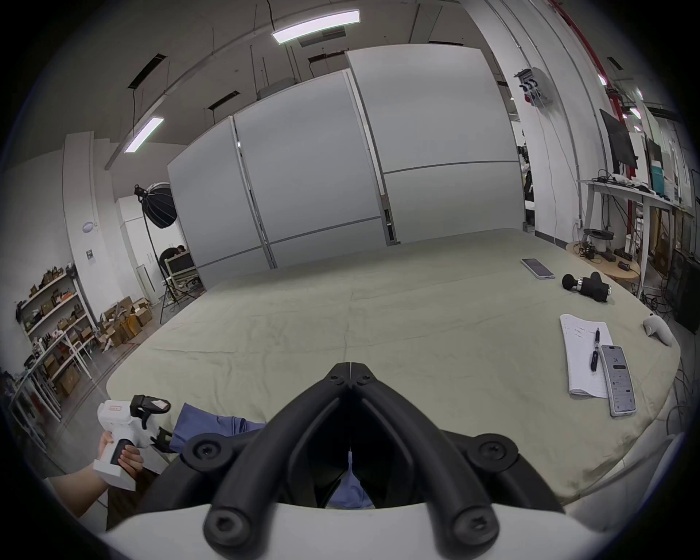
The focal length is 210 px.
the point at (193, 223) distance from lens - 1.64 m.
camera range to the point at (520, 265) - 0.58 m.
depth reading for the point at (496, 248) - 0.76 m.
lens-to-point at (240, 194) distance - 1.50 m.
the point at (245, 241) camera depth - 1.67 m.
straight-line distance the point at (424, 221) to the point at (520, 265) - 0.95 m.
range to the point at (280, 183) - 1.45 m.
the point at (424, 221) depth value - 1.44 m.
